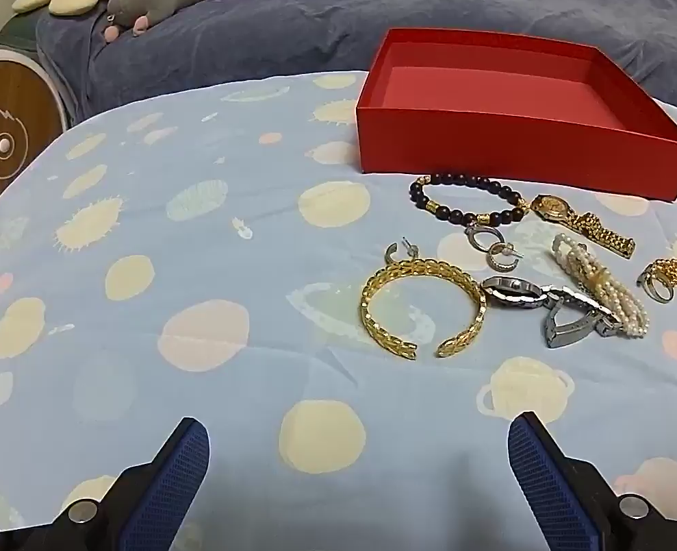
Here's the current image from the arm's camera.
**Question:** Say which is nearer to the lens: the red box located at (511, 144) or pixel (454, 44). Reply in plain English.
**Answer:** The red box located at (511, 144) and pixel (454, 44) differ in depth, and the closer of them is the red box located at (511, 144).

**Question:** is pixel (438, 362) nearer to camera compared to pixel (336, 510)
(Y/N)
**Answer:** N

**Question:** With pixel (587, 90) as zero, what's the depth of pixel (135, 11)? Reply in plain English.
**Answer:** Seen from the camera, pixel (135, 11) lies further off than pixel (587, 90) by about 518 millimeters.

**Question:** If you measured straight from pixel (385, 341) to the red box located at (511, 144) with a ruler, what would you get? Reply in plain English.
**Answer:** Measured in 3D, the distance from pixel (385, 341) to the red box located at (511, 144) is 159 millimeters.

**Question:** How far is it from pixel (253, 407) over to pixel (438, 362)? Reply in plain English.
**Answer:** The vector from pixel (253, 407) to pixel (438, 362) has a length of 82 millimeters.

